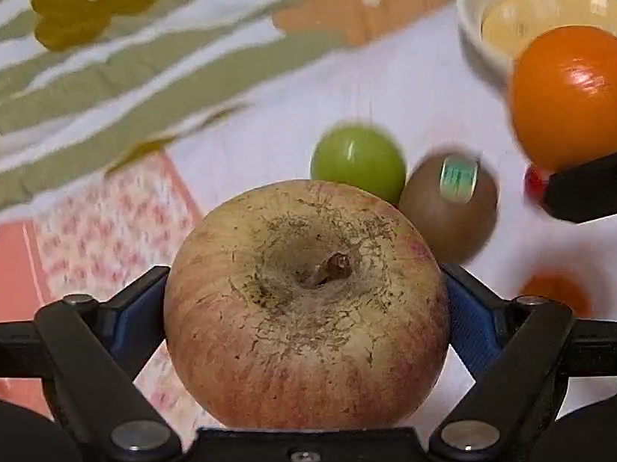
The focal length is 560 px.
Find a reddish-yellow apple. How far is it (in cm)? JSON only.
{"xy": [307, 310], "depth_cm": 11.1}
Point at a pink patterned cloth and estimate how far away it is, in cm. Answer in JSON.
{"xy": [15, 265], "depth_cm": 32.3}
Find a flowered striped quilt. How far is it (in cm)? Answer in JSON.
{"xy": [15, 47], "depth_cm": 84.5}
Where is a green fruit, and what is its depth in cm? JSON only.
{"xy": [357, 162], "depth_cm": 28.4}
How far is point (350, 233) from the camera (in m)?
0.125
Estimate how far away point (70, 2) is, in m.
0.879
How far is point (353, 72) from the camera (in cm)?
40.4
